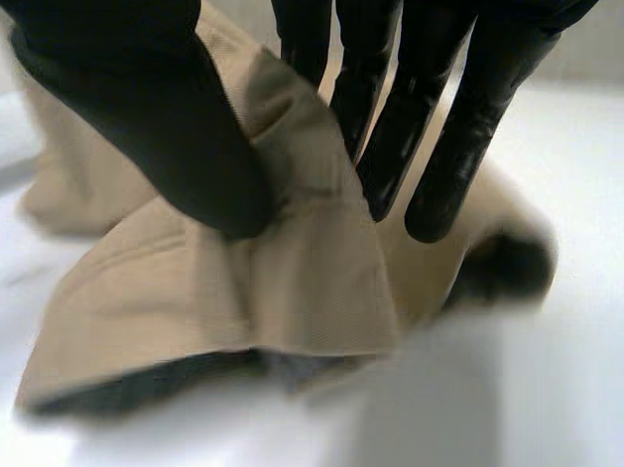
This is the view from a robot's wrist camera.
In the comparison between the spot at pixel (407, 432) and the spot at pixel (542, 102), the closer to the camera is the spot at pixel (407, 432).
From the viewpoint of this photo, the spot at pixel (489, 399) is 0.223 m away.
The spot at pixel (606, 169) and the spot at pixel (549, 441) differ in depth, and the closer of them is the spot at pixel (549, 441).
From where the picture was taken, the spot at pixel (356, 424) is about 0.227 m away.
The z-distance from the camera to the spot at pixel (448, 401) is 0.226 m.
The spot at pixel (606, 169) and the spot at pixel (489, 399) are 0.289 m apart.
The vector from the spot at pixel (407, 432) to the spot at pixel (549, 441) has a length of 0.072 m.
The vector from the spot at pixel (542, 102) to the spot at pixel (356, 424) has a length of 0.551 m.
